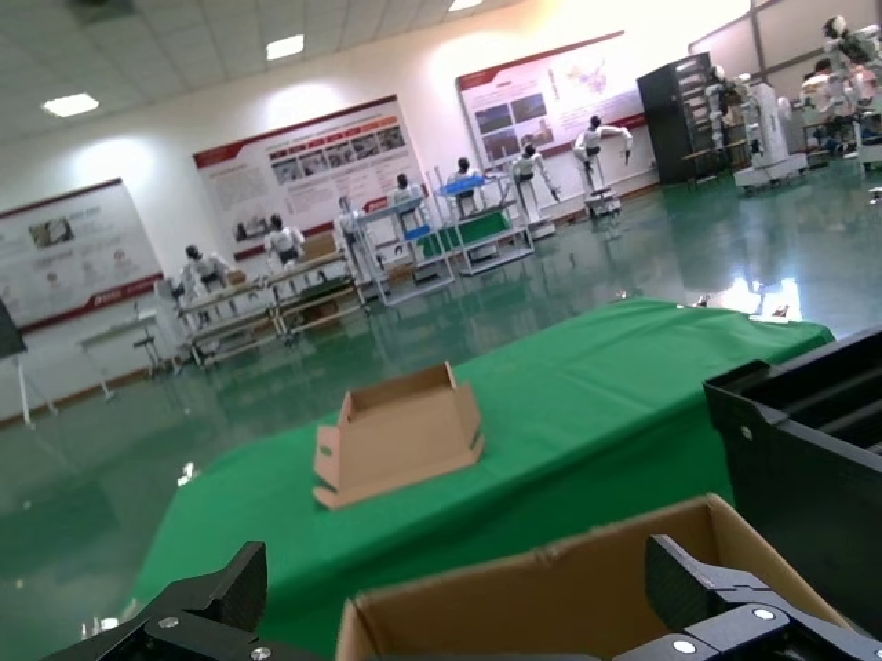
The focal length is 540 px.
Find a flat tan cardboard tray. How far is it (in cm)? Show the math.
Location: (400, 441)
Edges: (315, 459), (476, 407)
Size in the image = √((476 - 315)² + (459 - 407)²) = 169 px
True size ≈ 29.5 cm
Distance = focal length × true size / size in the image = 540 × 29.5 / 169 = 94.3 cm
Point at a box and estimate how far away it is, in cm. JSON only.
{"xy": [551, 599], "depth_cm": 35.1}
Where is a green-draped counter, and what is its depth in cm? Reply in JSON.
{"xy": [607, 379], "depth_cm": 98.7}
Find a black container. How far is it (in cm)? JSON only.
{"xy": [806, 434], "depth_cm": 38.0}
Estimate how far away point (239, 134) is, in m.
7.893
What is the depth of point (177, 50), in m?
6.362
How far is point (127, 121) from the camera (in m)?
7.497
